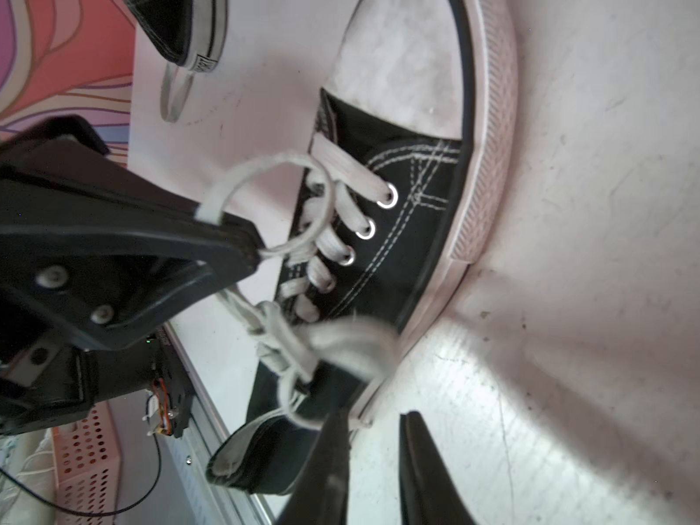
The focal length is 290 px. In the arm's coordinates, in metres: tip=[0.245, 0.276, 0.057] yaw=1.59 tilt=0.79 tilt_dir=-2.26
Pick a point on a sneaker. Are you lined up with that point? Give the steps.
Sneaker: pixel (412, 135)
Going straight down, the gripper lands at: (445, 385)
Gap right in the picture: about 0.005 m, ignoring height (the point only appears left of the landing spot because of the viewpoint)
Gap up in the picture: about 0.091 m
Picture right, in the arm's axes = (cos(yaw), sin(yaw)) = (cos(1.59), sin(1.59)) = (-0.019, 1.000)
Picture up, in the arm's axes = (-sin(yaw), cos(yaw)) = (-1.000, -0.019)
Move = gap right * picture right + gap up * picture up = 0.005 * (-0.019, 1.000) + 0.091 * (-1.000, -0.019) = (-0.091, 0.003) m
Target = tip + move = (0.245, 0.276) + (-0.091, 0.003) = (0.154, 0.279) m
Length of the move = sqrt((-0.091)^2 + 0.003^2) = 0.091 m
Lined up (within 0.02 m)? 0.091 >= 0.02, so no
